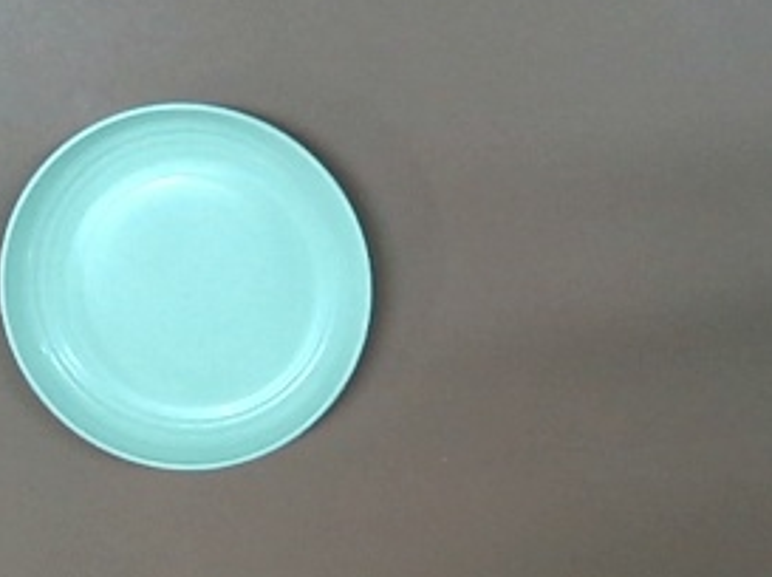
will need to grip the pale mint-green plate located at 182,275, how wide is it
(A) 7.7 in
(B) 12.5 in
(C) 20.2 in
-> A
